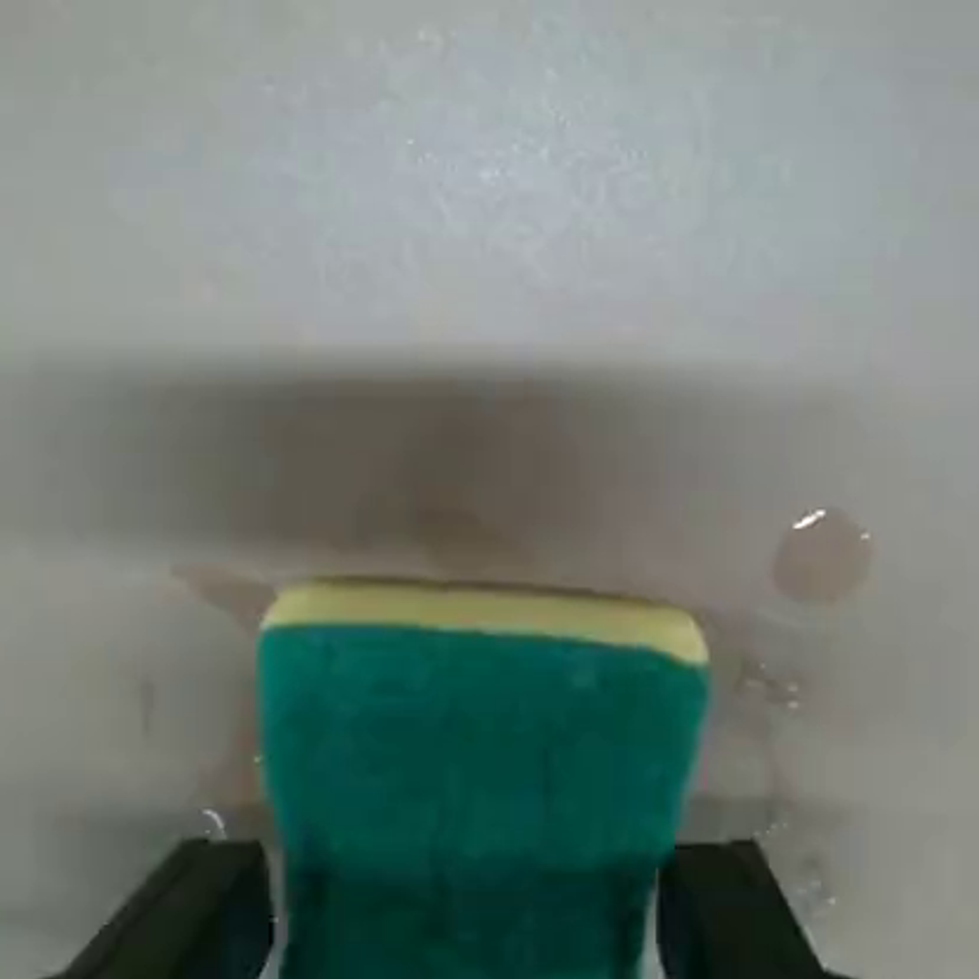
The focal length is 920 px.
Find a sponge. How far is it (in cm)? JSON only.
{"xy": [480, 753], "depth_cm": 13.8}
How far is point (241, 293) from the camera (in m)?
0.146
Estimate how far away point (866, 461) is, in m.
0.158
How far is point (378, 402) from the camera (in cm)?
15.1
